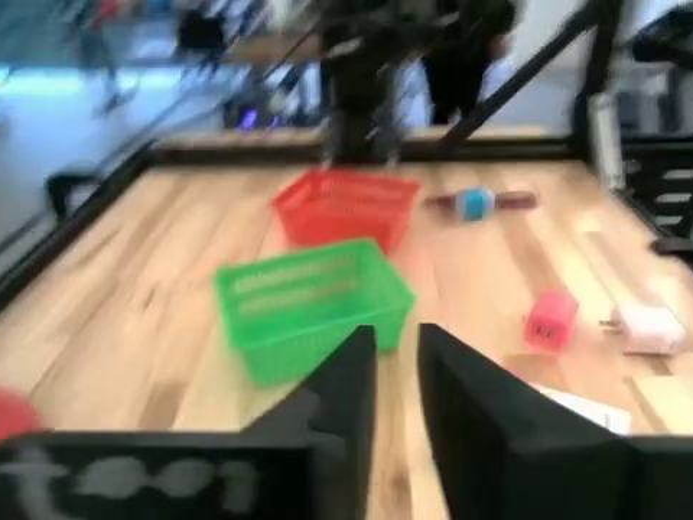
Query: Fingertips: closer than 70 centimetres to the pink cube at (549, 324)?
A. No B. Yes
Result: B
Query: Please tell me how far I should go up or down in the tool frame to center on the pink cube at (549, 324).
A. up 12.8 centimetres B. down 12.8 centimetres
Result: B
